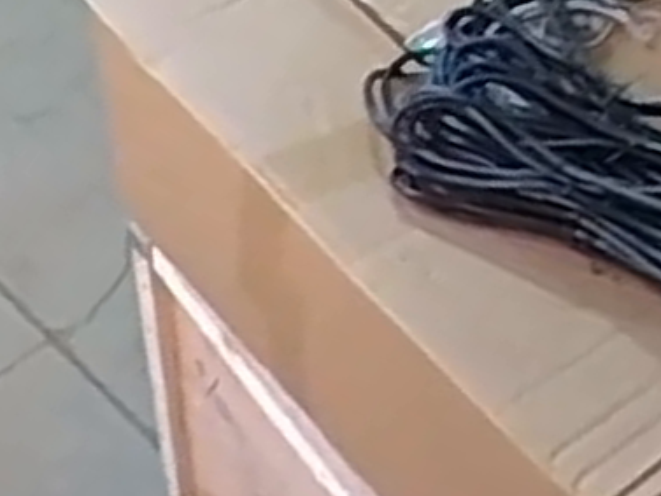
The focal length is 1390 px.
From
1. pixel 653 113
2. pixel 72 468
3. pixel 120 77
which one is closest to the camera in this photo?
pixel 653 113

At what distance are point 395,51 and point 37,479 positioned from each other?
1.093 metres

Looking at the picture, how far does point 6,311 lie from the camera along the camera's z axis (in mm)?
2019

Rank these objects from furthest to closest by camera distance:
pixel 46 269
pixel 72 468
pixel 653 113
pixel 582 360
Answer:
pixel 46 269, pixel 72 468, pixel 653 113, pixel 582 360

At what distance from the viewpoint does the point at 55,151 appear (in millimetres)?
2177

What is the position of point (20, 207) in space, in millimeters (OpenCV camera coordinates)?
(-484, -62, 2142)

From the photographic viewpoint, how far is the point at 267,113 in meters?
0.932

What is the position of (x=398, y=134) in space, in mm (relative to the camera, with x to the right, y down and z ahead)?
(44, -73, 889)

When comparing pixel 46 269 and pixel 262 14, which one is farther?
pixel 46 269

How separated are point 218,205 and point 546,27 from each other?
259mm

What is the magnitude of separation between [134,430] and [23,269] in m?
0.343

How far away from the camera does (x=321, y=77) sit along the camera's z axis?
3.159ft

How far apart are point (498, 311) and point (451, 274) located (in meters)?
0.041

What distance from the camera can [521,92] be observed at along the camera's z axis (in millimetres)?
922

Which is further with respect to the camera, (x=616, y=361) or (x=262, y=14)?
(x=262, y=14)

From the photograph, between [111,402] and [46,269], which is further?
[46,269]

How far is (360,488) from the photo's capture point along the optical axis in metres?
1.048

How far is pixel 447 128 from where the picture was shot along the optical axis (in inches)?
34.74

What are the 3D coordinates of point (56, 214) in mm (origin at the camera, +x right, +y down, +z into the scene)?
(-426, -51, 2147)

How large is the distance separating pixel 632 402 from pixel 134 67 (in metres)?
0.429

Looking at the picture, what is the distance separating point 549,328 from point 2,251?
1.416 metres

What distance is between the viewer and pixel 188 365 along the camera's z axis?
132.3cm

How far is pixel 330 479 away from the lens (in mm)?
1078
